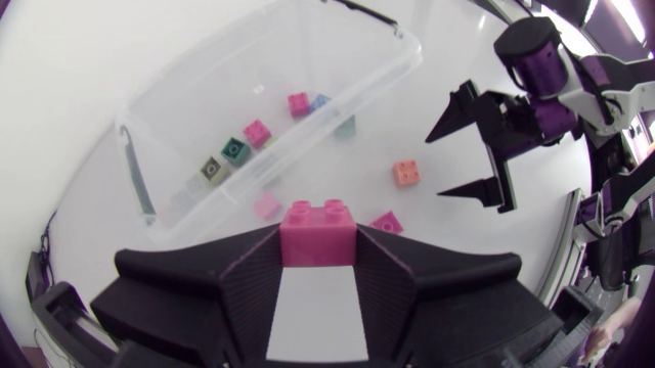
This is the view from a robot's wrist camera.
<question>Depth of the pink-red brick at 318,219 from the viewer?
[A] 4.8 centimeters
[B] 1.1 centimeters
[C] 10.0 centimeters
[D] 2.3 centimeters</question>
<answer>[C]</answer>
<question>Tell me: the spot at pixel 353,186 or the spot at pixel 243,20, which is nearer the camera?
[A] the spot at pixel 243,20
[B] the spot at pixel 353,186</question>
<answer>[A]</answer>
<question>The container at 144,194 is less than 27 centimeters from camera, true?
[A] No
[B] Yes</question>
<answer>[B]</answer>
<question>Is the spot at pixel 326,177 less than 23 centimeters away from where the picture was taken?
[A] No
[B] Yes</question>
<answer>[A]</answer>
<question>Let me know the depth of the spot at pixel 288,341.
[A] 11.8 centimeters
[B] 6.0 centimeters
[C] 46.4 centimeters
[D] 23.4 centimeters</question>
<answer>[D]</answer>
